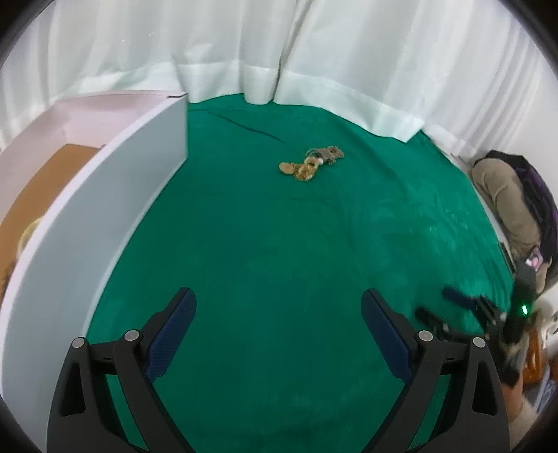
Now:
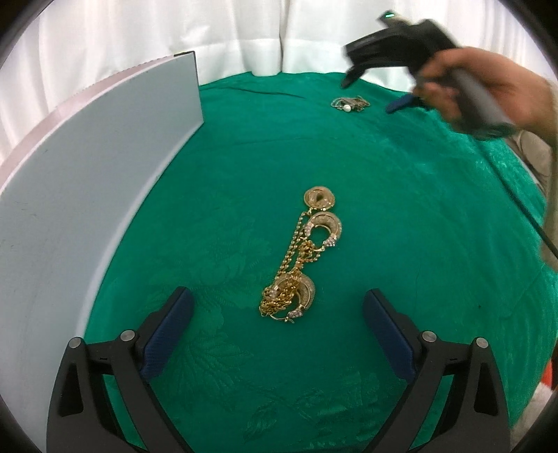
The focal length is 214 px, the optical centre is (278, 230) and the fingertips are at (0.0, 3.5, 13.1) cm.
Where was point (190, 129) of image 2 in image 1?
[175, 167]
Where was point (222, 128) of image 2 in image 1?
[203, 168]
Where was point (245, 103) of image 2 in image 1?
[228, 139]
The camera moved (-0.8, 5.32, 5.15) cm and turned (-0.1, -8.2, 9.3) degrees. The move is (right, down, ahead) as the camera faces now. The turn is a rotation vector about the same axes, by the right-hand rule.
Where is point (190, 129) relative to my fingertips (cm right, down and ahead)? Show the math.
Same point in image 1: (175, 167)
Lens distortion: too large to triangulate
Depth: about 20.9 cm
Right of the camera: about -10.0 cm
Down from the camera: about -11.5 cm
Offset = (right, down, depth) - fingertips = (-10.0, -11.5, 20.9) - (0.0, 3.5, 13.1) = (-10.0, -15.0, 7.8) cm
Between the fingers? no
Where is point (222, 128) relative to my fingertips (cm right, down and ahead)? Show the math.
Same point in image 1: (203, 168)
Lens distortion: too large to triangulate
Depth: about 22.3 cm
Right of the camera: about -6.5 cm
Down from the camera: about -11.8 cm
Offset = (right, down, depth) - fingertips = (-6.5, -11.8, 22.3) - (0.0, 3.5, 13.1) = (-6.5, -15.3, 9.2) cm
Between the fingers? no
